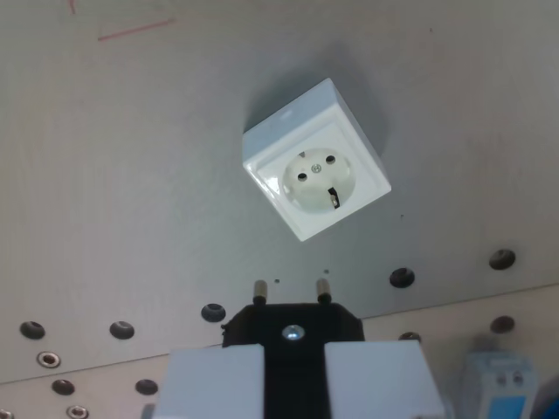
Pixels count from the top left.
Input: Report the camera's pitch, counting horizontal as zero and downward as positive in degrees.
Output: 63 deg.
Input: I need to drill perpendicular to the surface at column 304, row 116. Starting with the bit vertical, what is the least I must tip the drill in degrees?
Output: 88 deg.
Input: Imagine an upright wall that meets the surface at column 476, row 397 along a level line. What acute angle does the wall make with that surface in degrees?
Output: 3 deg.
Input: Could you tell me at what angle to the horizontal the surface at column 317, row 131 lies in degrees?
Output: 18 deg.
